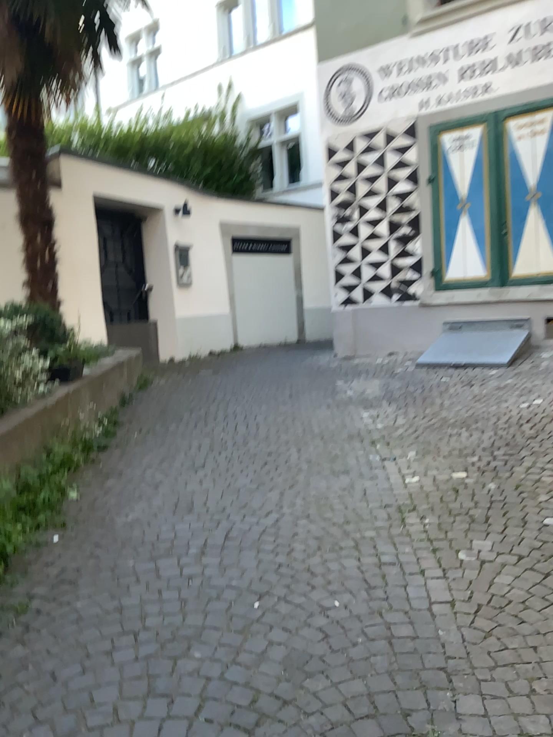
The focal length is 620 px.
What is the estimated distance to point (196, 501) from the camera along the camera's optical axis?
320 centimetres

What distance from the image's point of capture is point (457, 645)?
1994mm

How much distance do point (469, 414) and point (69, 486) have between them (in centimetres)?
290

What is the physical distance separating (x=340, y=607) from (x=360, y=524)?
28.6 inches

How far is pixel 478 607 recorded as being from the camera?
2.19 m

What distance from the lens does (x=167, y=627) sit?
2.12 meters

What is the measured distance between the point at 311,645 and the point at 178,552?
2.72ft

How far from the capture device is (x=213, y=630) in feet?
6.90

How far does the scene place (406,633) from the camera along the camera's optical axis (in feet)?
6.78

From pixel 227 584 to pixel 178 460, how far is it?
1.56m

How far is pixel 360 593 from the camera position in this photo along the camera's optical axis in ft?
7.63

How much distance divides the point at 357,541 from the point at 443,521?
46 centimetres

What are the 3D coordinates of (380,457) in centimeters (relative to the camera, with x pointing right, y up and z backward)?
(67, -62, -391)

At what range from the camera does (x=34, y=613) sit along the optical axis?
2250mm

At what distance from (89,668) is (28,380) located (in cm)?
230

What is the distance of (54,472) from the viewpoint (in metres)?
3.29

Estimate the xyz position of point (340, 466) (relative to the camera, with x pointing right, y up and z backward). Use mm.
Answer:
(396, -650, -3775)

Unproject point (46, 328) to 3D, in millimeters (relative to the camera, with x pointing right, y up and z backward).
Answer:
(-1611, 227, -4328)
